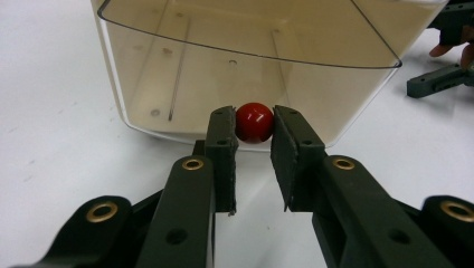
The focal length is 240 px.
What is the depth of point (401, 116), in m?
0.219
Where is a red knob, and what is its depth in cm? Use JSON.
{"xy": [254, 122], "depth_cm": 10.4}
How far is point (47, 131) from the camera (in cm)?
14.2
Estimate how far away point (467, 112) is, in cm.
24.6
